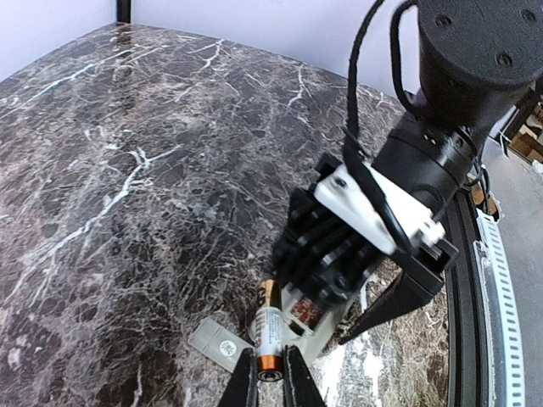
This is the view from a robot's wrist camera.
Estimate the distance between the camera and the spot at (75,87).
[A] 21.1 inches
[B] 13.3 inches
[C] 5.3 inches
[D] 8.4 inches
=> [B]
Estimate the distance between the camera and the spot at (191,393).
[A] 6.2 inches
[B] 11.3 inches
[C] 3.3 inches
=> [A]
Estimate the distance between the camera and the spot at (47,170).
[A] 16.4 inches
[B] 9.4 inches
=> [B]
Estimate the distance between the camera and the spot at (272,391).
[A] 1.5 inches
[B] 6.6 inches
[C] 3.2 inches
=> [B]
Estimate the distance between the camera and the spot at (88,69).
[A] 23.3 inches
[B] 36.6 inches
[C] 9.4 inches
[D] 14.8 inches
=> [D]
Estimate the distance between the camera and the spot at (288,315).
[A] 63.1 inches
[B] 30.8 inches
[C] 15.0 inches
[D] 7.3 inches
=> [D]
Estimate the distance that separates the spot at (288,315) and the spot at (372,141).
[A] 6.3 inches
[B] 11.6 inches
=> [B]
